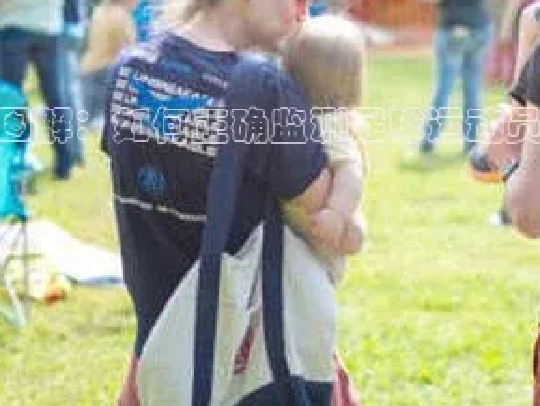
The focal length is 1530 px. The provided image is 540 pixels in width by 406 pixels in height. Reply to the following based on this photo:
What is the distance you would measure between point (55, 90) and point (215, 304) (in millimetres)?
7588

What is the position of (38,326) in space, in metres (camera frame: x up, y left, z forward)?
(-0.52, 0.98, 6.49)

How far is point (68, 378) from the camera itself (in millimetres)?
5743

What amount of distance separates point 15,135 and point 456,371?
218 cm

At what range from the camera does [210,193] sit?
2661mm

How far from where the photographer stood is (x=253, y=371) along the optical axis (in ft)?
8.93

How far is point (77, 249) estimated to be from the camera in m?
7.83

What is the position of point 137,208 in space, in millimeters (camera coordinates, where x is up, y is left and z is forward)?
(-10, 240, 2774)

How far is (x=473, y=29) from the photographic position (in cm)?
1064

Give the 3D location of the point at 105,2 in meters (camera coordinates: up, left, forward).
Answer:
(1.43, 1.17, 10.88)

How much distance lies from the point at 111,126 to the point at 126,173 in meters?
0.09

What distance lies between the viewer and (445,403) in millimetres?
5434

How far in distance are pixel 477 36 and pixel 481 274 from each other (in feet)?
11.8

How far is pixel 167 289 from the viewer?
2.75 meters

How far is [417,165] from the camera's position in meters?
11.1

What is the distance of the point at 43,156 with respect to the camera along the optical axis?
1099 cm

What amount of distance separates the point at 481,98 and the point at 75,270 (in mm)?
4351

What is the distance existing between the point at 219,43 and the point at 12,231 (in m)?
5.50
